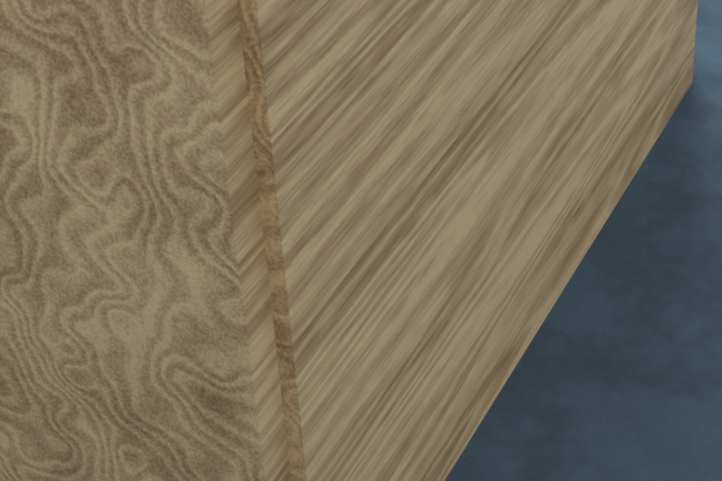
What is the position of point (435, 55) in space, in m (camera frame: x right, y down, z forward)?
(0.015, -0.036, 0.324)

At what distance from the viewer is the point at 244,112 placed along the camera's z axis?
266 millimetres

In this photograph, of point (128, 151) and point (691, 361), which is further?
point (691, 361)

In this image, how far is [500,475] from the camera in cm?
38.9

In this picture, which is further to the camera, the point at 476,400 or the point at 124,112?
the point at 476,400

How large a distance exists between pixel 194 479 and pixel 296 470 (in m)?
0.020

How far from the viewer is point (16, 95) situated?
0.908 ft

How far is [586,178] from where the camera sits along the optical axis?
0.441 m

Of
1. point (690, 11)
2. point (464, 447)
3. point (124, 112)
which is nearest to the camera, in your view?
point (124, 112)

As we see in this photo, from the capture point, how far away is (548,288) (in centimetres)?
43.2

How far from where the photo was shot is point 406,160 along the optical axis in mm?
323

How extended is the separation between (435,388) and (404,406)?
1.7 centimetres

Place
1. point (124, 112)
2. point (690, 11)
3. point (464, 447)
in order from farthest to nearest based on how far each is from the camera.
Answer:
point (690, 11) → point (464, 447) → point (124, 112)

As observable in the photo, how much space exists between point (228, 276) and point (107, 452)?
0.205 ft

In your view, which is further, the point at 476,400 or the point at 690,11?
the point at 690,11

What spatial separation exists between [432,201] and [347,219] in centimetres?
4.1

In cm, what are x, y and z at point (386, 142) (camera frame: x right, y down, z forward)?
(0.5, -1.9, 31.2)

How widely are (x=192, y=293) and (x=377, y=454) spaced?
0.252ft

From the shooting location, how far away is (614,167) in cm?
46.5

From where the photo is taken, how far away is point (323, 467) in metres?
0.319

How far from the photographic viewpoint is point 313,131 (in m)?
0.282

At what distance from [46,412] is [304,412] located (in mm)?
55

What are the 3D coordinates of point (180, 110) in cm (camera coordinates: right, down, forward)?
(-2.9, -2.1, 26.1)
